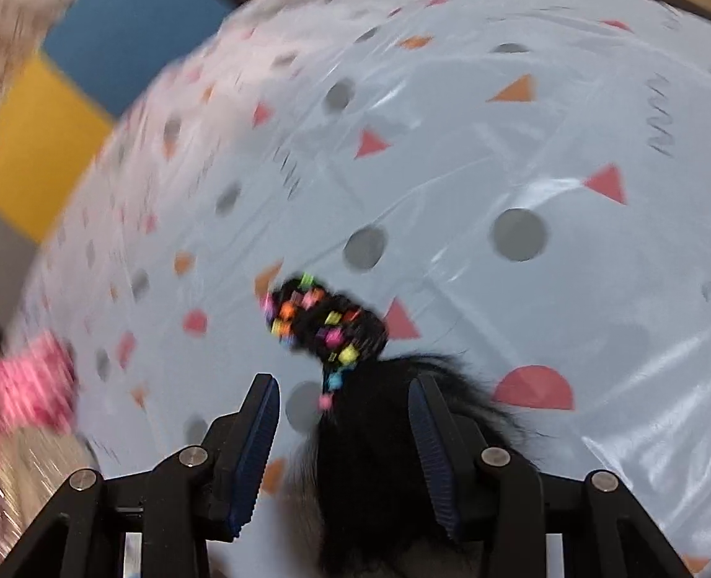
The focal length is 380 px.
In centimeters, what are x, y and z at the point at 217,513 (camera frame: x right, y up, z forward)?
(-2.6, -4.4, 6.1)

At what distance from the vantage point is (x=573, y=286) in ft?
0.530

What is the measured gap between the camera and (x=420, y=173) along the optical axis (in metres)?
0.234

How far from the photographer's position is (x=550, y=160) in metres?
0.191

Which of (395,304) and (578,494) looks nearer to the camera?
(578,494)

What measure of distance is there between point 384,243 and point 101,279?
0.405m

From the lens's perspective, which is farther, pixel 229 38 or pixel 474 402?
pixel 229 38

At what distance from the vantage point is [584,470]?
125 millimetres

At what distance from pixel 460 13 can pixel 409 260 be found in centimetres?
26.1

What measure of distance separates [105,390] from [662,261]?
1.509 feet

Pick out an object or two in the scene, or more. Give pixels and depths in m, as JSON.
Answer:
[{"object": "patterned tablecloth", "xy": [538, 147], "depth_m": 0.198}]

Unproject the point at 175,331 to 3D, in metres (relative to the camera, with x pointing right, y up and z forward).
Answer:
(-0.152, -0.037, 0.296)

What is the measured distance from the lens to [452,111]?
0.240m

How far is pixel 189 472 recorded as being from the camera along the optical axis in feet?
0.225

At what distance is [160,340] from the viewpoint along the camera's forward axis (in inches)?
11.86

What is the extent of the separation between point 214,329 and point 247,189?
0.127 meters

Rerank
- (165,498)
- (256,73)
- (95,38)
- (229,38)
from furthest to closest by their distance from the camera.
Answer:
(95,38) > (229,38) > (256,73) > (165,498)

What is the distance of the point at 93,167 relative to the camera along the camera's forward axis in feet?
1.972
